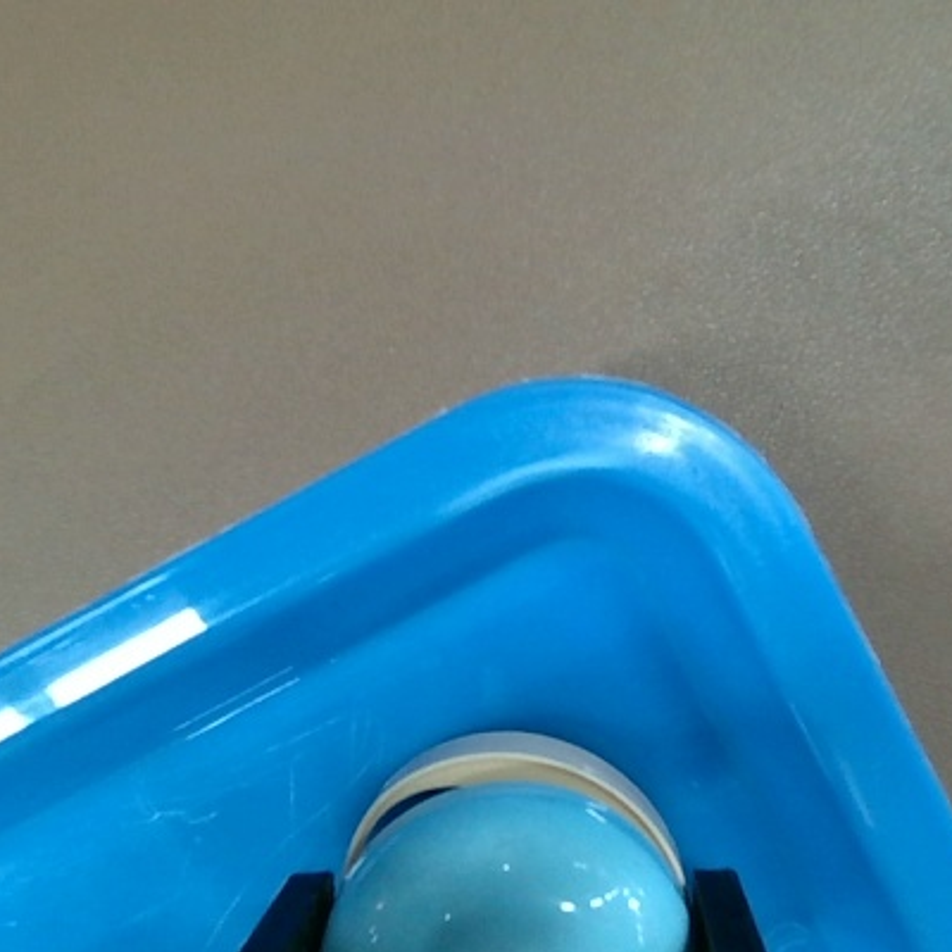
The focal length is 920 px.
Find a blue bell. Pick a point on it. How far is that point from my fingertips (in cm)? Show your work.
Where the fingertips would meet: pixel (511, 910), depth ~ 16.4 cm
Blue bell: pixel (510, 950), depth ~ 12.1 cm
Ahead = object depth - fingertip depth = 12.1 - 16.4 = -4.3 cm
Right of the fingertips ~ 0.3 cm
Down from the fingertips ~ -1.0 cm
Straight-line distance = sqrt(ahead**2 + right**2 + down**2) = sqrt((-4.3)**2 + 0.3**2 + (-1.0)**2) = 4.4 cm
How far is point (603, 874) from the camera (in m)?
0.127
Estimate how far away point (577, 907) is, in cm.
12.4
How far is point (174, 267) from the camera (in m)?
0.164
